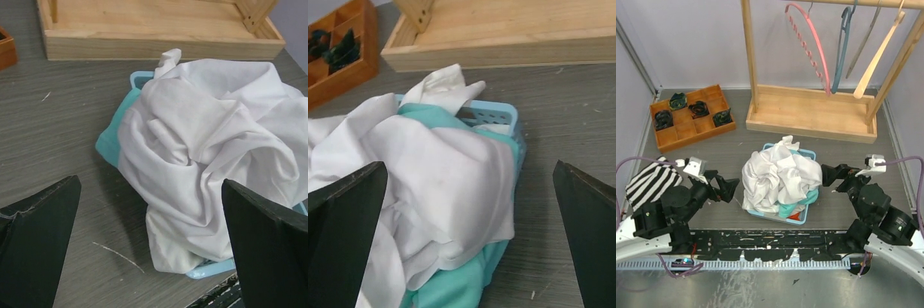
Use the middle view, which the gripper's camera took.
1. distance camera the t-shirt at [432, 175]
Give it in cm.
23.0
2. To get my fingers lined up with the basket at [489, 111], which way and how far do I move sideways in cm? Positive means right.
+2.1
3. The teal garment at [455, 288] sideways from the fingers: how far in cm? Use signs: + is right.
-1.2
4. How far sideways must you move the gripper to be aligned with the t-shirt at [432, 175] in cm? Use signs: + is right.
-3.0
